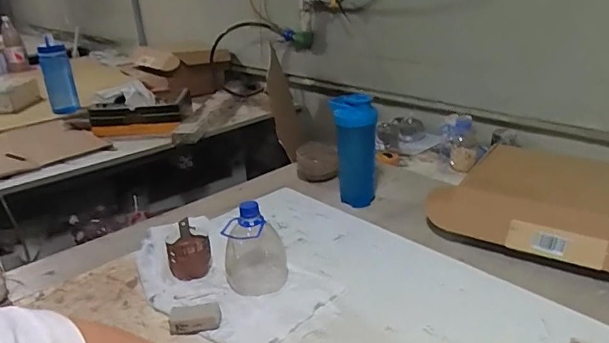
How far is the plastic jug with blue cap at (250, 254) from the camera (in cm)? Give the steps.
Endpoints: (248, 200), (259, 296)
True size ~ 15.4 cm
Size in pixels = sqrt((259 - 248)**2 + (296 - 200)**2) = 97 px
Focal length ~ 490 px
Distance from the camera = focal length * true size / size in pixels = 490 * 15.4 / 97 = 77.8 cm
